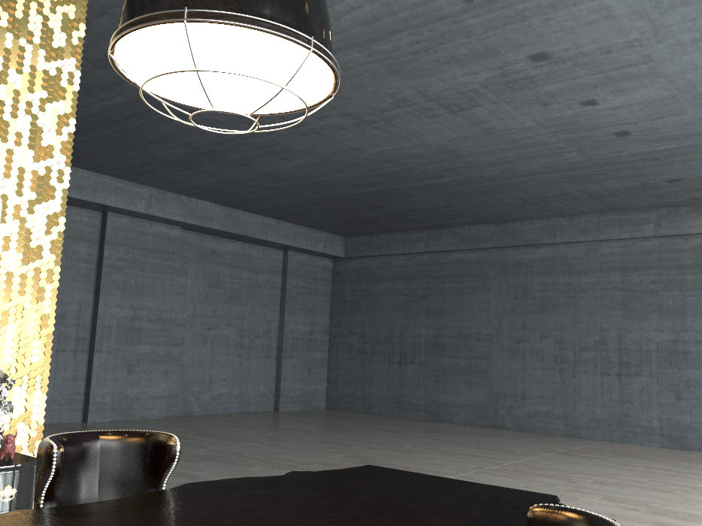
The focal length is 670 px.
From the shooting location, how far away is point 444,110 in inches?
312

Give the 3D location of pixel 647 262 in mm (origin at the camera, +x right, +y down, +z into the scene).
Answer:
(5546, -7, 12385)

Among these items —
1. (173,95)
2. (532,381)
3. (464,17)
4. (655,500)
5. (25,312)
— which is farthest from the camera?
(532,381)

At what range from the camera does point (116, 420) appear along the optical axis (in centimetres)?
1227

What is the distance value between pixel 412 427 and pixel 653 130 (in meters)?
7.63

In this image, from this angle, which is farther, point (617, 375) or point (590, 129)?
point (617, 375)

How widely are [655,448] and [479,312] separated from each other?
4.36 m

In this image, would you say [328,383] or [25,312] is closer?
[25,312]

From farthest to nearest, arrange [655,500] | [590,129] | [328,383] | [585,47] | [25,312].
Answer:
1. [328,383]
2. [590,129]
3. [655,500]
4. [585,47]
5. [25,312]

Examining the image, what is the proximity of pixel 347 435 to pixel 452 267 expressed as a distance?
16.5ft

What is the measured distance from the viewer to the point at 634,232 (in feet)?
40.8

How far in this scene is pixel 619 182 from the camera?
35.0 ft

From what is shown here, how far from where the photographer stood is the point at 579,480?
8.15 metres

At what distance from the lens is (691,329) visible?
38.6ft

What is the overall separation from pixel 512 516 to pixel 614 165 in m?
8.60

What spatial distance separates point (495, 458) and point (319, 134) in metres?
5.27

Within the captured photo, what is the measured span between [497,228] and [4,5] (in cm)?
1120

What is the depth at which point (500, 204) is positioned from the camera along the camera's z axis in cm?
1252

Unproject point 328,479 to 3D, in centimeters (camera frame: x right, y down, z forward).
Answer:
(-9, 87, 267)

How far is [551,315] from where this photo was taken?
1342 centimetres

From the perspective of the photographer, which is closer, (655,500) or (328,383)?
(655,500)

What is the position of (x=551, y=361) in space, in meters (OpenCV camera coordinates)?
(4.01, 1.97, 13.29)

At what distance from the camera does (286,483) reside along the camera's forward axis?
256 cm
